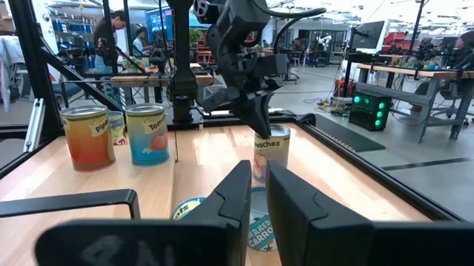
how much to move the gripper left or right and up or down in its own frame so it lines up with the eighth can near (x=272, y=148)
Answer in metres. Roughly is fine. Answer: Right 0.05 m, then down 0.12 m.
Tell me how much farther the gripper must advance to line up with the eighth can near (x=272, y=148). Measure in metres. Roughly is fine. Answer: 0.29 m.
